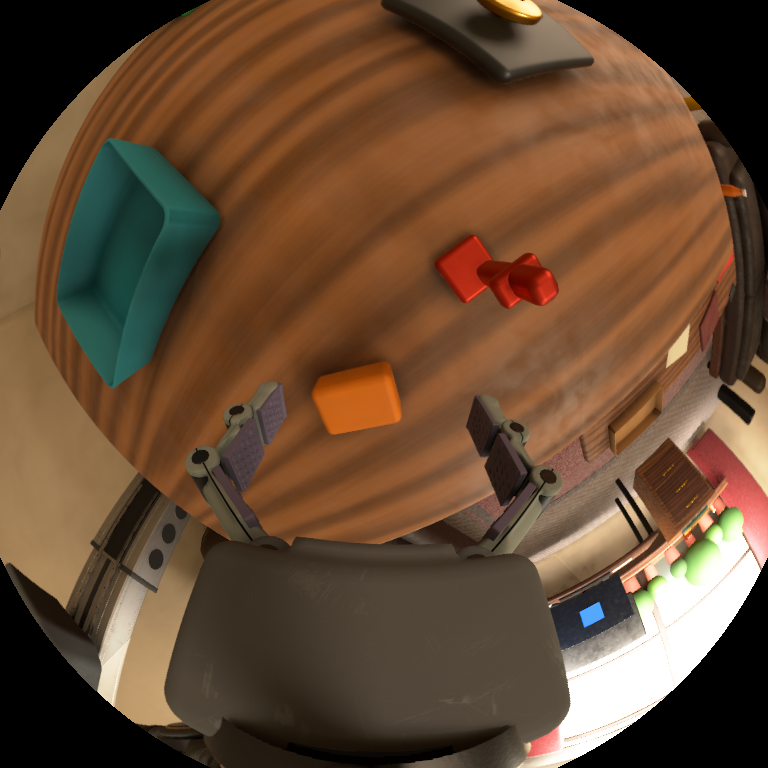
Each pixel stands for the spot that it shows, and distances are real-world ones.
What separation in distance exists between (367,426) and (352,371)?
0.125 feet

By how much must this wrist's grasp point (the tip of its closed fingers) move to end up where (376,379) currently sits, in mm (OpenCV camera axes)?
(-1, -15, 13)

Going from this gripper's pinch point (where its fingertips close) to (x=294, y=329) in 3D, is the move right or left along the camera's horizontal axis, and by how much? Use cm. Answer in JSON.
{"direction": "left", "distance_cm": 5.7}

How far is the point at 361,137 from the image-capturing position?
0.332 feet

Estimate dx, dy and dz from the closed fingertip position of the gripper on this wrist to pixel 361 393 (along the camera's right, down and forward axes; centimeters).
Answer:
(-1.0, -0.6, 1.6)

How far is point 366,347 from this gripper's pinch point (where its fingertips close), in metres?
0.047

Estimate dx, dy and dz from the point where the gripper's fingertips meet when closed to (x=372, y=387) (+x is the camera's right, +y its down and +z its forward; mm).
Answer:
(-4, -10, 14)

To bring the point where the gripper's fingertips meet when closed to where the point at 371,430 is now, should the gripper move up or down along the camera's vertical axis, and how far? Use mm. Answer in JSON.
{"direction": "down", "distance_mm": 26}

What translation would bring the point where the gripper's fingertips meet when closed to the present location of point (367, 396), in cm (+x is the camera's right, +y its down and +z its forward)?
(-0.7, -0.4, 1.7)

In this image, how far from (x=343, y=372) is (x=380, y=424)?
43 mm

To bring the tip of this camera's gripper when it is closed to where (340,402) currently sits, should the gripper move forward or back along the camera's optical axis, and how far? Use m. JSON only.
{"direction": "forward", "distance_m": 0.019}

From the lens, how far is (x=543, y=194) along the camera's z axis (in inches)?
4.44

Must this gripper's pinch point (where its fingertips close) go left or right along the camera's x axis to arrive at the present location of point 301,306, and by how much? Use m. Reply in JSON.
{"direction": "left", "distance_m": 0.050}

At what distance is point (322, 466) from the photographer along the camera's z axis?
22.4cm

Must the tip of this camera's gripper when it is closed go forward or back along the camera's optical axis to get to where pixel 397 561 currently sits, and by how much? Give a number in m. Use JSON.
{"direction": "back", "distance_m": 0.094}

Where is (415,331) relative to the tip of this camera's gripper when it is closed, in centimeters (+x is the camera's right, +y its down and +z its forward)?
(2.4, -4.6, 2.4)

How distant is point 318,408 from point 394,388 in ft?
0.168

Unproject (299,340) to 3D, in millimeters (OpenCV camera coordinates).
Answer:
(-58, -30, 166)

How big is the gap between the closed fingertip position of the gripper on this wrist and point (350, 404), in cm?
2.7

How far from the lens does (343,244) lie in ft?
0.447
